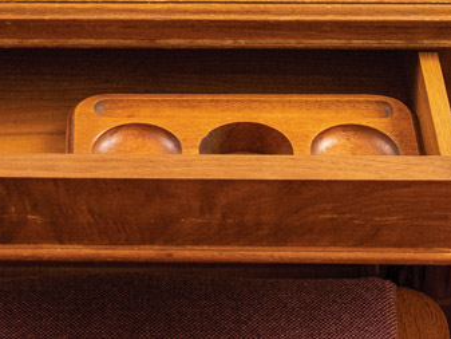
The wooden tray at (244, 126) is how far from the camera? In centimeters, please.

It's roughly 110.7 cm from the lens.

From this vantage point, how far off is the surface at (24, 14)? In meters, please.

1.066 m, roughly.

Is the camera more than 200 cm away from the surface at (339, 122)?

nope

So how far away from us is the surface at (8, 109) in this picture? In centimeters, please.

115.5 cm, roughly.

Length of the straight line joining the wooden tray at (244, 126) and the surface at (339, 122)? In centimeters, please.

approx 6.9 cm

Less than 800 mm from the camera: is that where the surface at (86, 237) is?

nope

